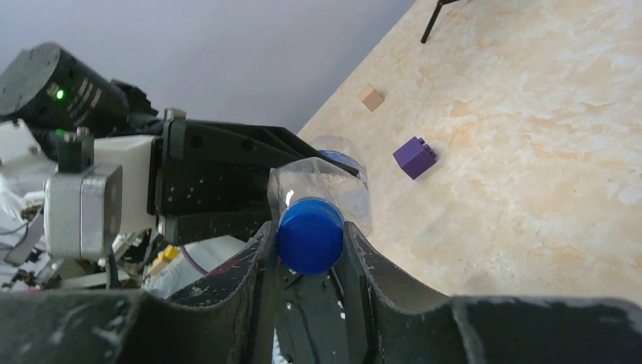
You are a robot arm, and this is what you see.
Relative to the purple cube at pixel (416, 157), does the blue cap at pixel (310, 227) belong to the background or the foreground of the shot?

the foreground

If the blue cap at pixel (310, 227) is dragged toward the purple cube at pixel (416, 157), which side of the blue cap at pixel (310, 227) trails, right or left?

left

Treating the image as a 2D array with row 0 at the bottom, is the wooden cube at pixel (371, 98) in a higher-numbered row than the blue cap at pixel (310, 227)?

yes

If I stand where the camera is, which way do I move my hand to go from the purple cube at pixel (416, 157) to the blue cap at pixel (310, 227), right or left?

left

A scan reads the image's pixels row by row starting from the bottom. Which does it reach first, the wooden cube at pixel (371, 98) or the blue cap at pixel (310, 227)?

the blue cap

